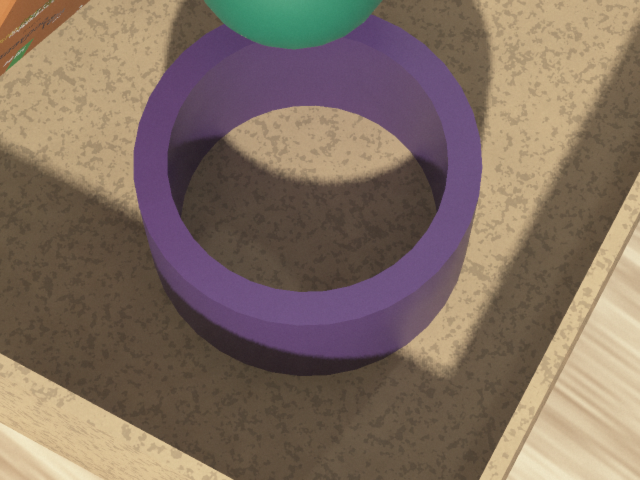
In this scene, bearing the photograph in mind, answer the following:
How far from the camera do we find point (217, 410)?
498 mm

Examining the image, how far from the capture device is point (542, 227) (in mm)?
518

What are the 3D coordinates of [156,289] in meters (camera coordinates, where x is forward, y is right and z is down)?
(0.511, -0.048, 0.014)

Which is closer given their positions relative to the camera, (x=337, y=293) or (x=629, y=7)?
(x=337, y=293)

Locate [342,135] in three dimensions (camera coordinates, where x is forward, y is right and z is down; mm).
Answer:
(528, 7, -32)

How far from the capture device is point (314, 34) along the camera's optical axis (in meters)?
0.455

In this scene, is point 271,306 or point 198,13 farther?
point 198,13

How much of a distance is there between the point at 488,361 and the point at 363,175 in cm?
6.8

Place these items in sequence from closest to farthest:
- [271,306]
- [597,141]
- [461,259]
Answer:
[271,306]
[461,259]
[597,141]

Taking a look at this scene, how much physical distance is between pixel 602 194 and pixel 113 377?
0.154 meters

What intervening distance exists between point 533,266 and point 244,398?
0.093 metres

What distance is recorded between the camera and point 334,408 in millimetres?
499

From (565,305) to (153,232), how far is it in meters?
0.125

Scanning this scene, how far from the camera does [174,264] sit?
463mm

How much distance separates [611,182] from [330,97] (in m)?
0.088

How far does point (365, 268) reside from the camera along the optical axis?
20.21 inches

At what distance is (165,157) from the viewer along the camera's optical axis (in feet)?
1.554

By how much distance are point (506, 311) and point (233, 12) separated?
124 millimetres

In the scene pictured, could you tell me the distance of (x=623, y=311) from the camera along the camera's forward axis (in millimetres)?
512

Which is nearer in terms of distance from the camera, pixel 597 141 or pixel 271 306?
pixel 271 306

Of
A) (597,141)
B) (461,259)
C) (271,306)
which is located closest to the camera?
(271,306)

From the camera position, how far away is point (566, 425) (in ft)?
1.640

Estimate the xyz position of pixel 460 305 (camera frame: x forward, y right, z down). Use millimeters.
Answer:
(509, 41, 19)
